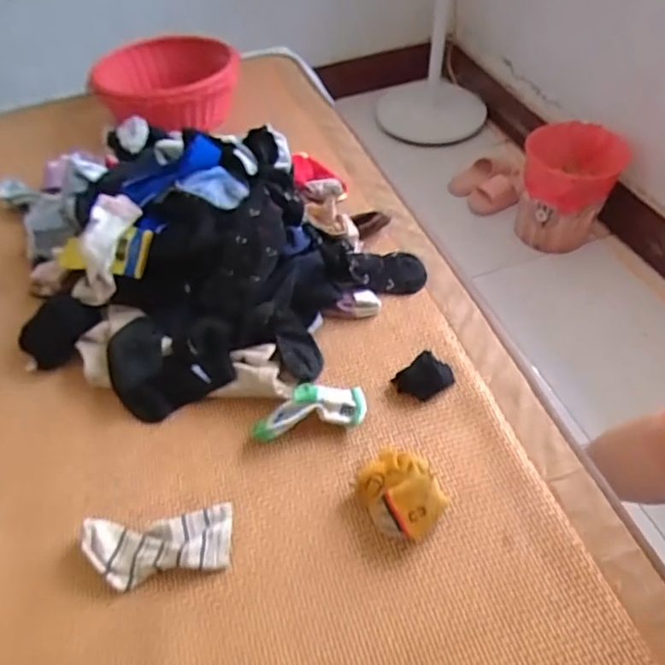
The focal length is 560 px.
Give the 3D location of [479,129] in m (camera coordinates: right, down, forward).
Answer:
(0.478, -0.662, 1.814)

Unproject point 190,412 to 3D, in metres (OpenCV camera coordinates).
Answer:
(-0.173, 0.097, 0.675)

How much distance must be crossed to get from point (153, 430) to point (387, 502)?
29.5 centimetres

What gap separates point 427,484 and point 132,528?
1.038ft

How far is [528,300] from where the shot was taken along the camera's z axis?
136.3 cm

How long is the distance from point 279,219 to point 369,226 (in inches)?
6.59

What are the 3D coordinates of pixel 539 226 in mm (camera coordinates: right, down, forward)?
(517, -265, 1388)

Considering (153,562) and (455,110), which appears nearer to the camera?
(153,562)

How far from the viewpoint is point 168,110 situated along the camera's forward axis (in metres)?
0.993

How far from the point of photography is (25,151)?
1.130 meters

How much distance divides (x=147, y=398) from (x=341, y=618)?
1.097ft

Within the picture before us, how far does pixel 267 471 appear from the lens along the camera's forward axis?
629mm

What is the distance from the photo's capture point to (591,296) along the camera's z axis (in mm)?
1343

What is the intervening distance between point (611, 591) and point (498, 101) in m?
1.669

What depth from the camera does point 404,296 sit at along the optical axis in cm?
76.9

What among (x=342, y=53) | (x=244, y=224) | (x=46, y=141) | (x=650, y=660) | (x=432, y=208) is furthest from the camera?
(x=342, y=53)

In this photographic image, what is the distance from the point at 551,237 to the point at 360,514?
1.083m

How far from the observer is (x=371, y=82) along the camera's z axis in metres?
1.979

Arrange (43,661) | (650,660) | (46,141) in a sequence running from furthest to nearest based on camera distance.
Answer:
(46,141) → (43,661) → (650,660)

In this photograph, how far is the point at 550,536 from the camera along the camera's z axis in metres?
0.554

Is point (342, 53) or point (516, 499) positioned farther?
point (342, 53)

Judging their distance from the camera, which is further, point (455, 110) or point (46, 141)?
point (455, 110)

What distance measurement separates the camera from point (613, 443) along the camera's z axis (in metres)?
0.708
